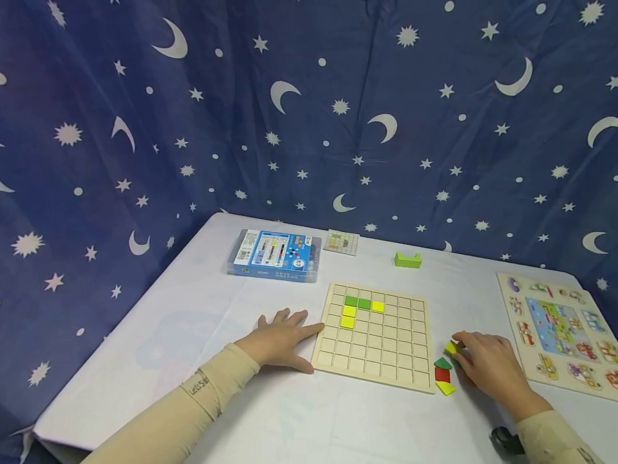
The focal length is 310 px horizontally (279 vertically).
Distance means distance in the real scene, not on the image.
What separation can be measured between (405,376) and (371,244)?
15.01 inches

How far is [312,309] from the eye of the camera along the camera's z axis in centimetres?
64.3

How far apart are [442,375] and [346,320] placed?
0.671 feet

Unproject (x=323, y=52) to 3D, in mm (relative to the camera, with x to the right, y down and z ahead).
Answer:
(27, -350, 542)

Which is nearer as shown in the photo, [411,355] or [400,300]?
[411,355]

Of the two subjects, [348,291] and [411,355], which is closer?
[411,355]

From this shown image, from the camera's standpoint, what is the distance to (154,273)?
684 millimetres

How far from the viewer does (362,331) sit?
1.989 ft

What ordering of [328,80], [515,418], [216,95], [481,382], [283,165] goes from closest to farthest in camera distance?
[515,418] → [481,382] → [328,80] → [216,95] → [283,165]

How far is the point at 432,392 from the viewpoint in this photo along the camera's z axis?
1.711 feet

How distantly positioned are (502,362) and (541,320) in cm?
28.4

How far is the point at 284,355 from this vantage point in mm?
497

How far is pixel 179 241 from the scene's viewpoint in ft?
2.519

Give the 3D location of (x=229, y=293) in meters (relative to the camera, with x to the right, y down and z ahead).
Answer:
(-0.167, 0.144, 0.657)

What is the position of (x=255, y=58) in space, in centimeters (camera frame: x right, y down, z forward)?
(-9.6, -34.8, 56.5)

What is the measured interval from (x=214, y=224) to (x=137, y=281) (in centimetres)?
26.4

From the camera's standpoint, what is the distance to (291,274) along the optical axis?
0.687 metres

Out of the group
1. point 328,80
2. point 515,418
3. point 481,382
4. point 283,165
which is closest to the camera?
point 515,418

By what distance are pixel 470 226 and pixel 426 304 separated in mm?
273

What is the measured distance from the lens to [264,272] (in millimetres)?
689

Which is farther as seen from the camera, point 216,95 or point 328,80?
point 216,95

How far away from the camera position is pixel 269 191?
0.799m

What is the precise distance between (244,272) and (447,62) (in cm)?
60.1
